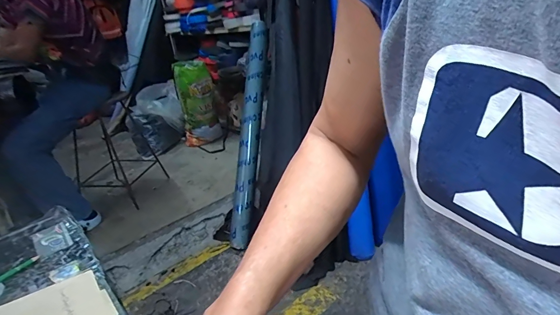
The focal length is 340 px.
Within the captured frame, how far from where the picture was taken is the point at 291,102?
1775 mm

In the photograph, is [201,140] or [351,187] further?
[201,140]

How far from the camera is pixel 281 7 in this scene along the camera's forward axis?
1.783 m

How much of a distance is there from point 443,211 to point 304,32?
5.477 ft

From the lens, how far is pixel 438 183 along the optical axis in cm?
21.1

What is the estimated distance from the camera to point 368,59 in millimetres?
283

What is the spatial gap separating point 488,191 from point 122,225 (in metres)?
1.886

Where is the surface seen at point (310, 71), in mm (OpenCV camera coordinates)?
(156, -439, 1735)

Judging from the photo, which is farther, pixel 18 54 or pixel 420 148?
pixel 18 54

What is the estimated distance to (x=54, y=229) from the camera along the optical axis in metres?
0.661

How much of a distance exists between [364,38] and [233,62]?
8.058 ft

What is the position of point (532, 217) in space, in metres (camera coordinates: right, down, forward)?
(0.129, 0.031, 0.174)

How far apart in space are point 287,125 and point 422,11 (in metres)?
1.636

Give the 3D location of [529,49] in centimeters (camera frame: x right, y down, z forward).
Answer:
(11.1, -4.8, 15.1)

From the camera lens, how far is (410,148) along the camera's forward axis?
0.225 m

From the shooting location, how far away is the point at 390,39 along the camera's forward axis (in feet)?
0.704

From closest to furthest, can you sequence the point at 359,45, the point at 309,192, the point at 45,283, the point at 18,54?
the point at 359,45 → the point at 309,192 → the point at 45,283 → the point at 18,54

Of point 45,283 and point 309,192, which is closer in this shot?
point 309,192

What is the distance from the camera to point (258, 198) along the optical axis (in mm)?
1930

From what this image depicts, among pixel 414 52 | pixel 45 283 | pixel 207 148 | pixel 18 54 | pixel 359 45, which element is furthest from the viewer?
pixel 207 148

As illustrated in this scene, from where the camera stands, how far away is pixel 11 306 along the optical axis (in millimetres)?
434

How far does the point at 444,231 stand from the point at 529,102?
0.104 metres

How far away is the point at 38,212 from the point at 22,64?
0.876m
